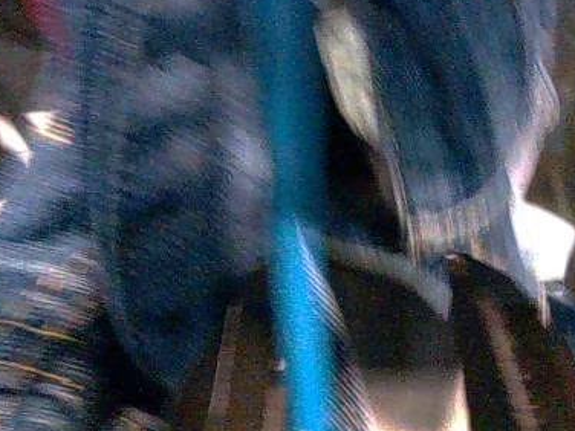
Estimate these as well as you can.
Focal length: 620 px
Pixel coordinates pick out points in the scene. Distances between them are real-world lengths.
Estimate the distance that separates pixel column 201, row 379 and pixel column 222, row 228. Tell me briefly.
Estimated: 3.0 cm.
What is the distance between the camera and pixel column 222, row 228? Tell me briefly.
10.5 cm, roughly.
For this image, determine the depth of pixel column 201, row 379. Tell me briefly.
About 8.2 cm.
